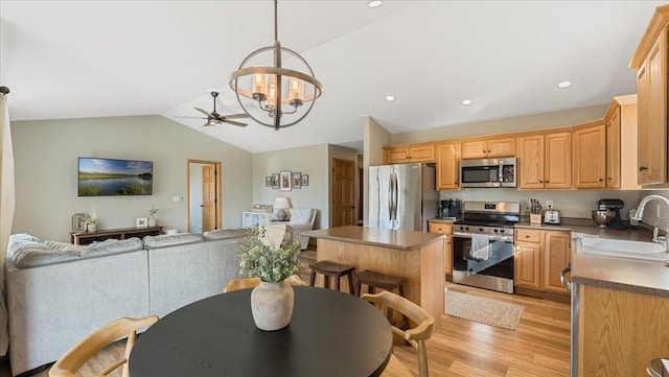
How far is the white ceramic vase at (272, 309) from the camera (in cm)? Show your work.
Edges: (272, 282), (272, 331)
Physical size ≈ 20.7 cm
Size in the image = 331 − 282 = 49 px
Focal length ≈ 300 px
Depth = focal length × physical size / size in the image = 300 × 20.7 / 49 = 126.7 cm
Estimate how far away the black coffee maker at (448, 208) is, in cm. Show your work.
Edges: (438, 209), (460, 209)
Physical size ≈ 35.9 cm
Size in the image = 460 − 438 = 22 px
Depth = focal length × physical size / size in the image = 300 × 35.9 / 22 = 489.5 cm
